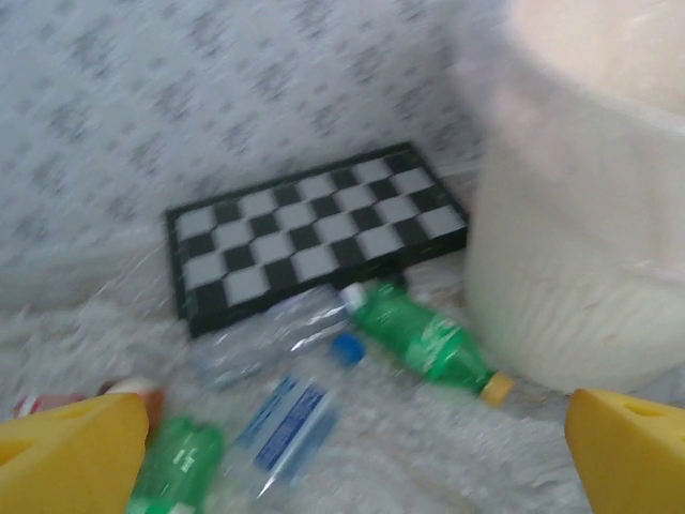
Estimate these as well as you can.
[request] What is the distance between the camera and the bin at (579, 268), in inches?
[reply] 10.6
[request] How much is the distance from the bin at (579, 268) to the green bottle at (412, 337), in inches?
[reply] 6.5
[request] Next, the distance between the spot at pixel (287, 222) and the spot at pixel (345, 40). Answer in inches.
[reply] 8.7
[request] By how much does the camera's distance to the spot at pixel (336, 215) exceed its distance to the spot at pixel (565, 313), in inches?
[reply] 8.2
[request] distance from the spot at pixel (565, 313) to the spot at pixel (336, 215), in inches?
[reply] 11.4
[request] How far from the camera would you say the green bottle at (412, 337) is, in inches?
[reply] 15.4
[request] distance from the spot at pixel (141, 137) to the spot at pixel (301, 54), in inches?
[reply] 8.4
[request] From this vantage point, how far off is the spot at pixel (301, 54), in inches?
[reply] 18.8
